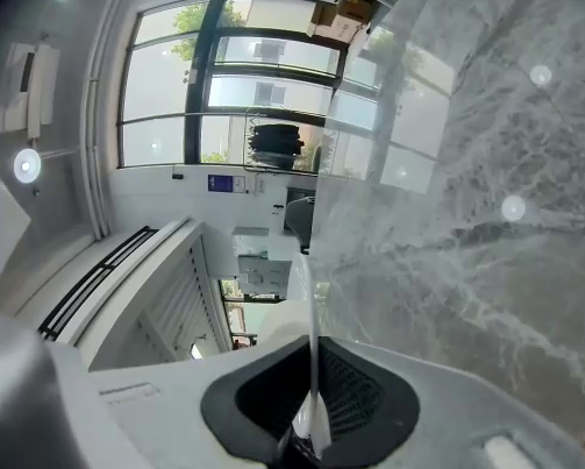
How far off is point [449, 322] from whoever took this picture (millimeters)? 88
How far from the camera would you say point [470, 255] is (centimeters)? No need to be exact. 8
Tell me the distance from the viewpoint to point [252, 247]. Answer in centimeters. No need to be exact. 329
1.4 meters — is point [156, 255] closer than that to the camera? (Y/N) N
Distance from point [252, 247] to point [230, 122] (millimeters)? 2349
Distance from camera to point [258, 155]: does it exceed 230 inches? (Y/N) N
